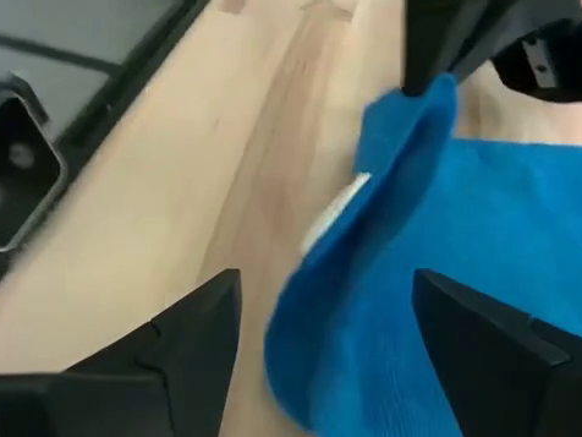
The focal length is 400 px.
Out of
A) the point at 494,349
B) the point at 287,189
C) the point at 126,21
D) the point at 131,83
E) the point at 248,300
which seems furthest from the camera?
the point at 126,21

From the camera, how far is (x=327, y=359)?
14.2 centimetres

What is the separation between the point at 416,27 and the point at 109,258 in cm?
15.2

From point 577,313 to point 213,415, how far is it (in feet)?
0.528

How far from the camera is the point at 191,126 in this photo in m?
0.203

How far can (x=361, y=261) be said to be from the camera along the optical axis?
153 millimetres

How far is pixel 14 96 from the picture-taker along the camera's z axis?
13.0 centimetres

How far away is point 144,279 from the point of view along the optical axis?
15.3cm

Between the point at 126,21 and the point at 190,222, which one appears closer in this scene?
the point at 190,222

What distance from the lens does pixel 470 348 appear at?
79mm

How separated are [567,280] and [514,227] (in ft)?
0.106

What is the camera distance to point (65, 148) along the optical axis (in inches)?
7.17

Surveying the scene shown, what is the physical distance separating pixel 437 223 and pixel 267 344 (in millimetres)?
97

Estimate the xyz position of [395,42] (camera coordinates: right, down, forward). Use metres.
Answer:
(0.072, -0.121, 0.272)

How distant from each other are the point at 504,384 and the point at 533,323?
0.014 metres

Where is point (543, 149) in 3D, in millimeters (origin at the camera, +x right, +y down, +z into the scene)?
(141, -38, 218)

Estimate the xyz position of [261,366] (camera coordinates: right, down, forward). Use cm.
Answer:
(-1.0, 5.2, 14.0)

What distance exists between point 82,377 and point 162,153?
0.537 ft

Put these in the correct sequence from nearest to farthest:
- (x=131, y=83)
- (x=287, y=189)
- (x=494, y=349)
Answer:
(x=494, y=349)
(x=287, y=189)
(x=131, y=83)

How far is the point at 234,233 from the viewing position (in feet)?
0.557

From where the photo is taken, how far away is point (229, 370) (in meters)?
0.092

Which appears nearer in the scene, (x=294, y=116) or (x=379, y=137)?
(x=379, y=137)

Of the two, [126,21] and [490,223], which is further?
[126,21]
